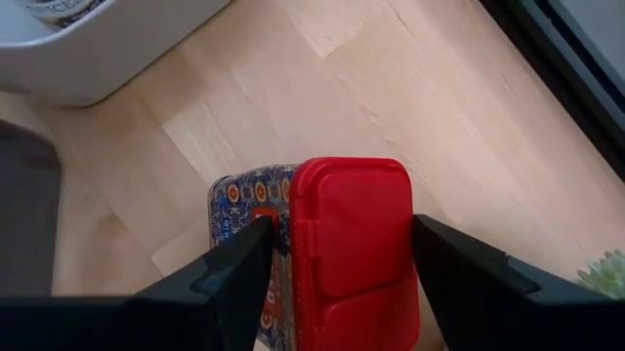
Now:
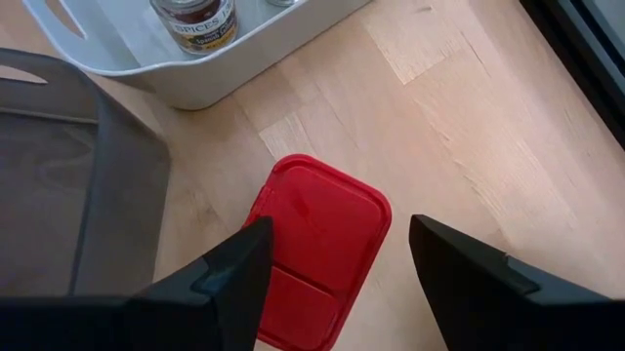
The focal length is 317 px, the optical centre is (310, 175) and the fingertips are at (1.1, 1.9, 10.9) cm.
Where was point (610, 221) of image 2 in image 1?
[559, 191]
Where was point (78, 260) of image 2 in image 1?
out of view
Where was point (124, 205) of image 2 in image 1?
out of view
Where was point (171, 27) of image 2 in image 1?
[30, 11]
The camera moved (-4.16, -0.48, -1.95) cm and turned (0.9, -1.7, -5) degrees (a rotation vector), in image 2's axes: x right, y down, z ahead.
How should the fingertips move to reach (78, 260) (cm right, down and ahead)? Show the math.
Same point in image 1: out of view, so can't triangulate
Depth ≈ 10.4 cm
Right of the camera = (x - centre x) × depth / focal length = (78 - 310) × 10.4 / 317 = -7.6 cm
Down from the camera = (y - centre y) × depth / focal length = (260 - 175) × 10.4 / 317 = 2.8 cm
Offset = (right, down, depth) - fingertips = (-7.6, 2.8, 10.4) - (1.1, 1.9, 10.9) = (-8.7, 0.9, -0.5) cm
Between the fingers? no
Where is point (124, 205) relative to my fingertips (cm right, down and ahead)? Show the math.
Same point in image 1: out of view, so can't triangulate
Depth ≈ 13.0 cm
Right of the camera = (x - centre x) × depth / focal length = (124 - 310) × 13.0 / 317 = -7.6 cm
Down from the camera = (y - centre y) × depth / focal length = (205 - 175) × 13.0 / 317 = 1.2 cm
Offset = (right, down, depth) - fingertips = (-7.6, 1.2, 13.0) - (1.1, 1.9, 10.9) = (-8.7, -0.7, 2.1) cm
Between the fingers? no
